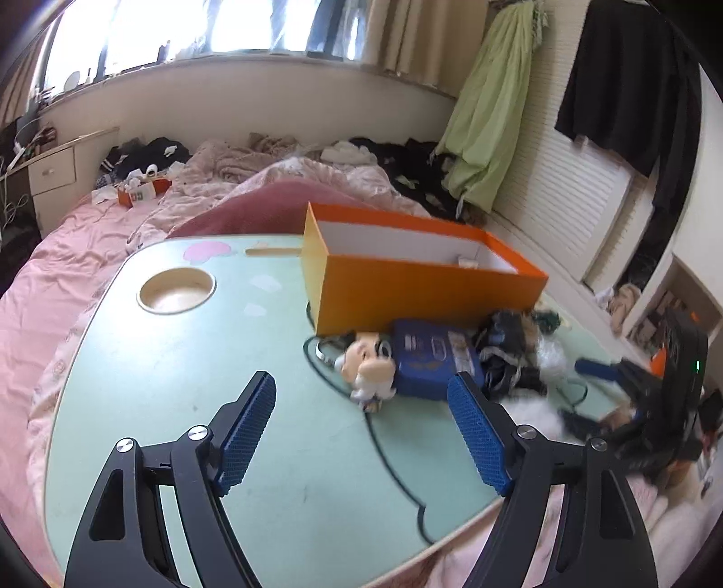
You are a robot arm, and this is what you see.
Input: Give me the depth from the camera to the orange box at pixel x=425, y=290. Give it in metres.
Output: Estimated at 0.204 m.
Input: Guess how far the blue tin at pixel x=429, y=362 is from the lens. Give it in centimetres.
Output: About 17.7 cm.
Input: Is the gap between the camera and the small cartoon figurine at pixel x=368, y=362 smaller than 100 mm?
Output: no
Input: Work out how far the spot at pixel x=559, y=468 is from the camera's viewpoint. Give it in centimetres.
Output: Somewhere near 5.3 cm.
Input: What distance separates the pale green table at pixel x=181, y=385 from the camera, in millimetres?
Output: That's 142 mm.
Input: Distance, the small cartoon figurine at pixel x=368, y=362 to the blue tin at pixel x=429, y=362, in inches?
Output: Best guess: 2.0 in.
